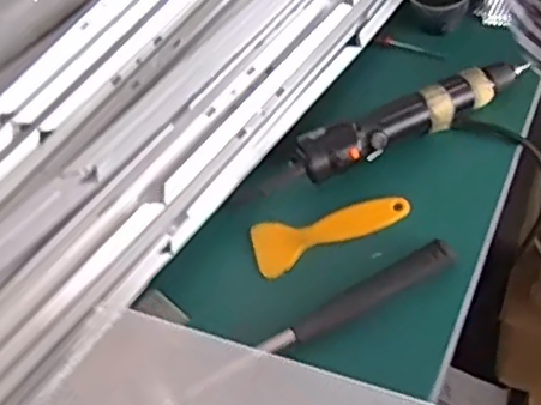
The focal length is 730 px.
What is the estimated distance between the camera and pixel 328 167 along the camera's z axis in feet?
1.988

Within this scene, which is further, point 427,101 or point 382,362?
point 427,101

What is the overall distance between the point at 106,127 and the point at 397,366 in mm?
290

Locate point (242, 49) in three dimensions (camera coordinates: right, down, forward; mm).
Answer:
(-23, -134, 645)

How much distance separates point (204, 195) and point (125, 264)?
0.246 feet

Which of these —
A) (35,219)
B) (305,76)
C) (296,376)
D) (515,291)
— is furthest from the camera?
(515,291)

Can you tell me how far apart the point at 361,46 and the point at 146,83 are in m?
0.202

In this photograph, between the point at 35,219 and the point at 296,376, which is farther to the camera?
the point at 35,219

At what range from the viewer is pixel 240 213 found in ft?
2.129

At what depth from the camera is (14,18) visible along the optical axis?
2.087 ft

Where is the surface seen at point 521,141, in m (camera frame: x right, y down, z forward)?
(0.222, -0.053, 0.624)

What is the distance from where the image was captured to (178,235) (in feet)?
1.951

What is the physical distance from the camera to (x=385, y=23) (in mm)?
695

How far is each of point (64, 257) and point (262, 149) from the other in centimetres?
16.7

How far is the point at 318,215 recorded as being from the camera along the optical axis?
2.070 feet

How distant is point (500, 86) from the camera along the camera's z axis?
0.640 meters

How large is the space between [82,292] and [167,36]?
230 mm

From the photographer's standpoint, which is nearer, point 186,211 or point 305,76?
point 186,211

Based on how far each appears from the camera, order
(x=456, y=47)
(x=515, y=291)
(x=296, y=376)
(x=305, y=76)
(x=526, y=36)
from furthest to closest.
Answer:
1. (x=515, y=291)
2. (x=456, y=47)
3. (x=305, y=76)
4. (x=296, y=376)
5. (x=526, y=36)

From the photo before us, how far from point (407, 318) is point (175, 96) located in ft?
0.847

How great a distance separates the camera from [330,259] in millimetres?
611

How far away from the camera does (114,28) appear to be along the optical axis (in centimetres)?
66.8

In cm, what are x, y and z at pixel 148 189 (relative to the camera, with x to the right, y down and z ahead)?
(-8.8, -1.1, 57.7)
